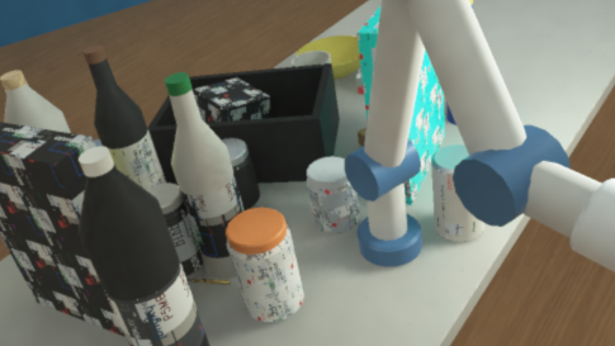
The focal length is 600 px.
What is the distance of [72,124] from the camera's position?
2.744 m

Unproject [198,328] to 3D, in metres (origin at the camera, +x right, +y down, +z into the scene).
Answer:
(-0.129, 0.183, 0.704)

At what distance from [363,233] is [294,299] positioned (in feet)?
0.456

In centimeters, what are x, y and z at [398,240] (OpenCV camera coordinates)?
(11.9, 8.9, 81.9)

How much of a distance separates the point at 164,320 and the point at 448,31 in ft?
1.360

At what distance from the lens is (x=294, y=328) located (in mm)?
764

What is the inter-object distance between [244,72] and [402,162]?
47.7cm

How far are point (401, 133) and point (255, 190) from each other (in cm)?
33.4

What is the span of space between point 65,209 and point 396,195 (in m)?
0.406

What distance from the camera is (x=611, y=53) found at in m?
1.218

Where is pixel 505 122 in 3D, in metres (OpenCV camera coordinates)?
(0.167, -0.044, 0.530)

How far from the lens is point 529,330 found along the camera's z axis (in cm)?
147.7

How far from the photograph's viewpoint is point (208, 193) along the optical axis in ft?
2.521

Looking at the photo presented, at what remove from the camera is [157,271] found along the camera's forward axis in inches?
24.39

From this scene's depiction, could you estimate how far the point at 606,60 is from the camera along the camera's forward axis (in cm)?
120.1

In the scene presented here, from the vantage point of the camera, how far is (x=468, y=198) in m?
0.554

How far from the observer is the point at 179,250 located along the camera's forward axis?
2.741ft
